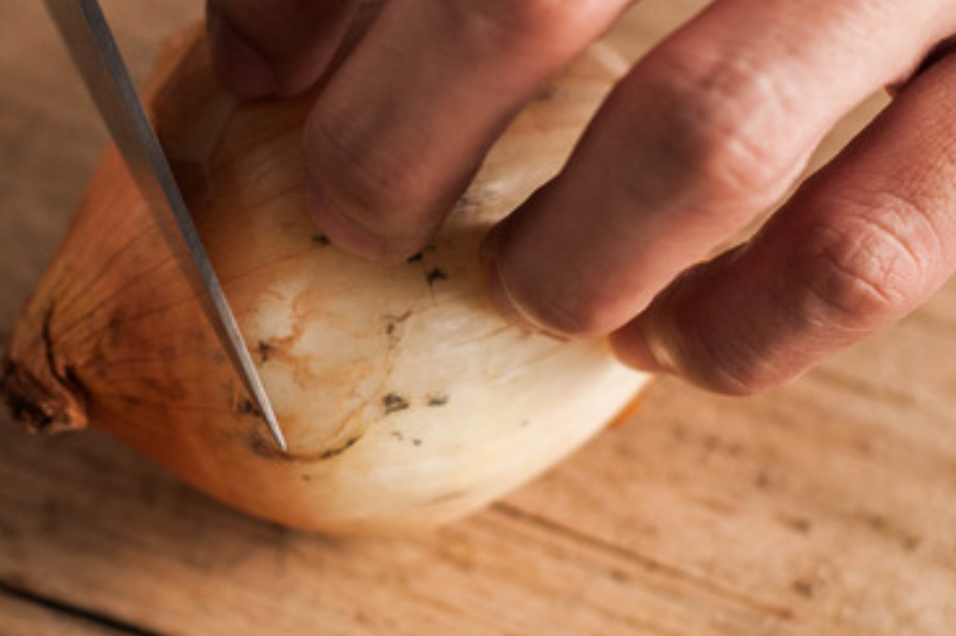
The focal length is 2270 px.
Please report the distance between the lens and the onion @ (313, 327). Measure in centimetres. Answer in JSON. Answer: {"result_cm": 29.1}
